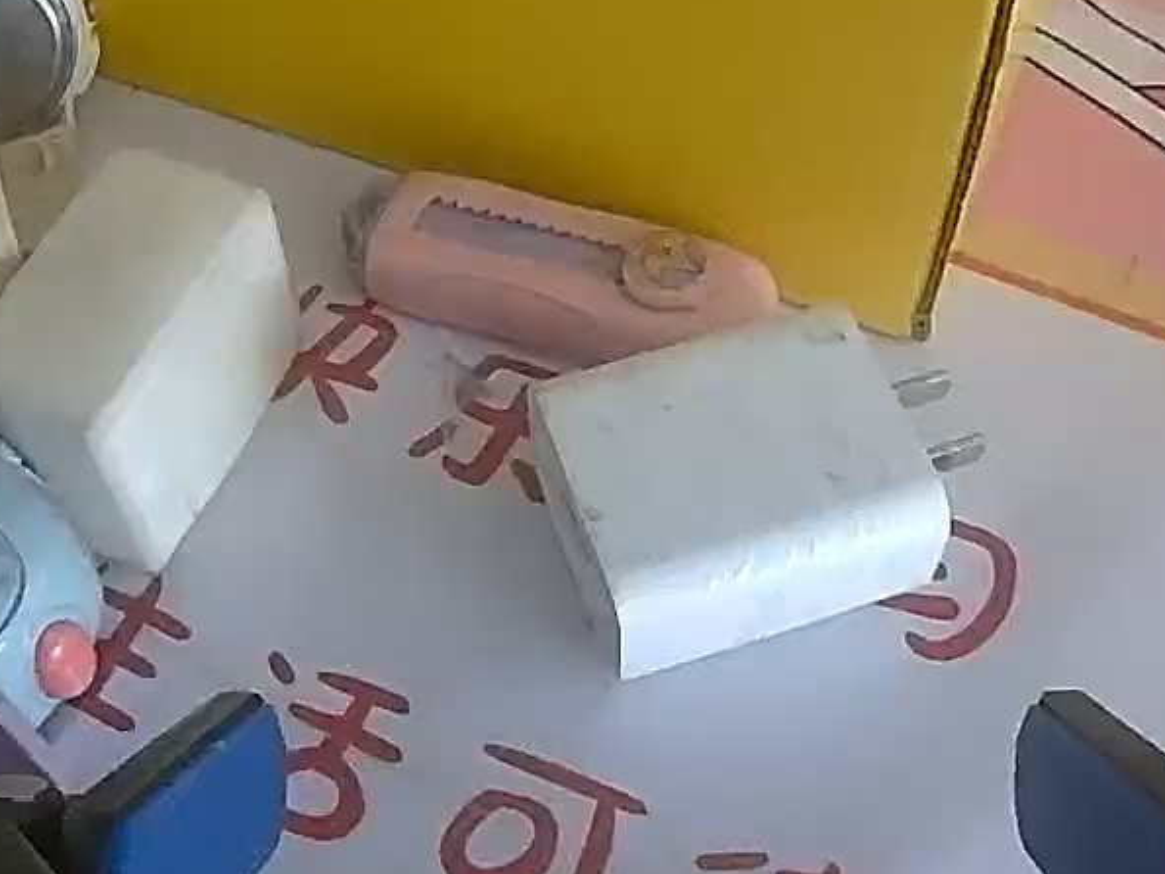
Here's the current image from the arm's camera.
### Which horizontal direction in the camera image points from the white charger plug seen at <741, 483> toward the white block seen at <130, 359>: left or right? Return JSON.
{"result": "left"}

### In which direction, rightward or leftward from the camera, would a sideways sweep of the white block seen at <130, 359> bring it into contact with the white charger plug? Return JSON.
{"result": "rightward"}

